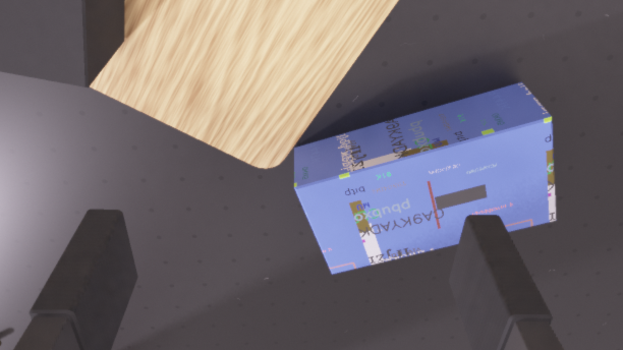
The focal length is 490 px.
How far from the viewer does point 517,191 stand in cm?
22.2

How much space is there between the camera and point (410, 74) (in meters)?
0.224

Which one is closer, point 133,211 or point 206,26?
point 206,26

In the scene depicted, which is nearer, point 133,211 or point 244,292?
point 133,211

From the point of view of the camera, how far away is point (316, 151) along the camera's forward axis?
236 mm

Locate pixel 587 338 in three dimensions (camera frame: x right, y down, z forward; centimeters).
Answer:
(19.2, 11.3, 34.4)

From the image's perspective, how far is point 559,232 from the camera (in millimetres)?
284

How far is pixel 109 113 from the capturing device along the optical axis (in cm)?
23.1

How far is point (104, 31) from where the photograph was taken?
0.180 meters

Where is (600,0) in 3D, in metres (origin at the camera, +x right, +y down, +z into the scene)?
(0.120, -0.073, 0.206)

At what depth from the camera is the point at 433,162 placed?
0.211 m

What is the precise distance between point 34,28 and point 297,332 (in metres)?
0.245

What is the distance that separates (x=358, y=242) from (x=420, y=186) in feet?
0.138

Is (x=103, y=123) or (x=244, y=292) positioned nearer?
(x=103, y=123)

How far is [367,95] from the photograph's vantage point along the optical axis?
0.752 feet

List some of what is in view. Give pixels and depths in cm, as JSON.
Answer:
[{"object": "box", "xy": [428, 177], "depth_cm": 21.6}]

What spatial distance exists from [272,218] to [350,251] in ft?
0.174

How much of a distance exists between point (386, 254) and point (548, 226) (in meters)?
0.105
